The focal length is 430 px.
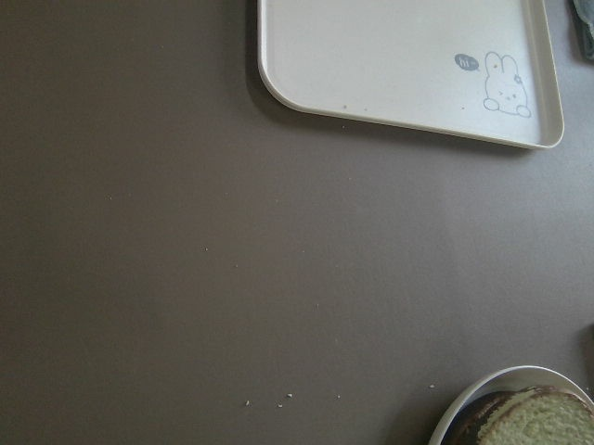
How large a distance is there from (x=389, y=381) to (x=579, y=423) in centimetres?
14.1

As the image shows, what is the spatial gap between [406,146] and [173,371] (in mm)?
243

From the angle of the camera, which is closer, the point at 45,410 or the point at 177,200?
the point at 45,410

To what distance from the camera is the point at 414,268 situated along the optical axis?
0.333 metres

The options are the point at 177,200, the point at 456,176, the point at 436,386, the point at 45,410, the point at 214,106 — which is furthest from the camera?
the point at 456,176

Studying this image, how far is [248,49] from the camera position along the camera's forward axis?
31.4cm

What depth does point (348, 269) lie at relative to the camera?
0.311 metres

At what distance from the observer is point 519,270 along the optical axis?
0.375 m

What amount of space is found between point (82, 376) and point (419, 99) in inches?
12.62

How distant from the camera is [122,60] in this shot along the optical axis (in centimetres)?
27.7

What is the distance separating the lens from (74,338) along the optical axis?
0.237 meters

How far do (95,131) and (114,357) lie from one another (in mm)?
135

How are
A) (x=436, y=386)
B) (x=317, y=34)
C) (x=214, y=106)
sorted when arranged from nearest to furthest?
(x=214, y=106), (x=436, y=386), (x=317, y=34)

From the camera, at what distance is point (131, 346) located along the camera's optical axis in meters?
0.247

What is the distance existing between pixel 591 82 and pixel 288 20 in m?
0.359

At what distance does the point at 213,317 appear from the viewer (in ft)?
0.879

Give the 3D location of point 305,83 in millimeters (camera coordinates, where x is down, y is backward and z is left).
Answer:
(-107, -327, -6)

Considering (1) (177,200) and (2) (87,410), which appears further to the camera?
(1) (177,200)

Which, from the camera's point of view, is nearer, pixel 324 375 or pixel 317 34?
pixel 324 375

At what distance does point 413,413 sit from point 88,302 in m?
0.229

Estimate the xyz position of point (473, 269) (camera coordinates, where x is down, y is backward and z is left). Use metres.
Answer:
(0.036, -0.355, -0.145)

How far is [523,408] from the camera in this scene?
0.968 feet

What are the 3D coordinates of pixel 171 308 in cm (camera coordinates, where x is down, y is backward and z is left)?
(5.0, -25.9, 7.6)
